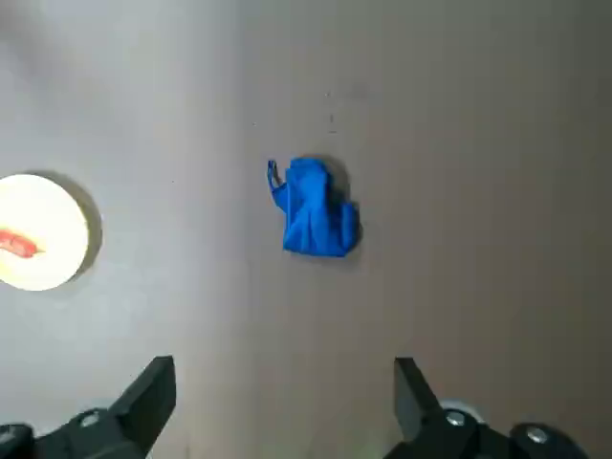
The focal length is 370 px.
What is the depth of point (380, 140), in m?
0.561
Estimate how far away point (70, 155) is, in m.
0.581
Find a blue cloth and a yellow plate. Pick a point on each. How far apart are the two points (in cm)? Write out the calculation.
Blue cloth: at (321, 222), depth ≈ 54.4 cm
Yellow plate: at (39, 210), depth ≈ 58.5 cm
Gap in the image plane ≈ 44.8 cm
Depth gap = 58.5 − 54.4 = 4.1 cm
Total distance = √(gap in the image plane² + depth gap²) = √(44.8² + 4.1²) = 45.0 cm
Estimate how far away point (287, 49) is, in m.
0.549
